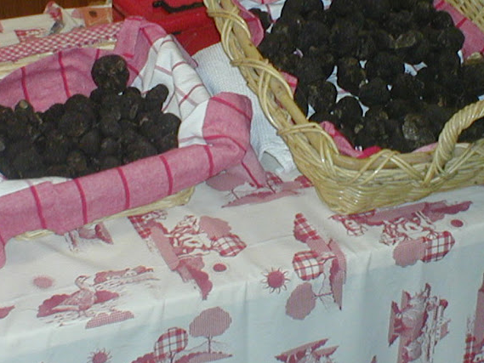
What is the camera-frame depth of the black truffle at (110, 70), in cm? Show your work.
Opposite edges: (90, 73), (129, 73)
True size across the line of sight: about 4.6 cm
Size in the image = 129 - 90 = 39 px
Focal length: about 750 px
Depth = focal length * true size / size in the image = 750 * 4.6 / 39 = 88.5 cm
